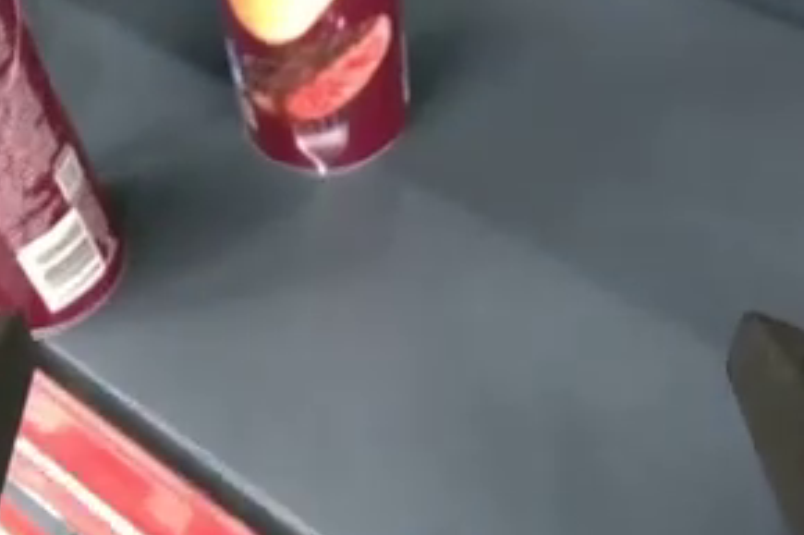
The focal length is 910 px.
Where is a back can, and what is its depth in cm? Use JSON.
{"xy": [311, 12], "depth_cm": 27.7}
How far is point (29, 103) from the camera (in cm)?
25.1
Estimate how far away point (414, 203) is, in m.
0.330
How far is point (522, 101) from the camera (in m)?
0.351
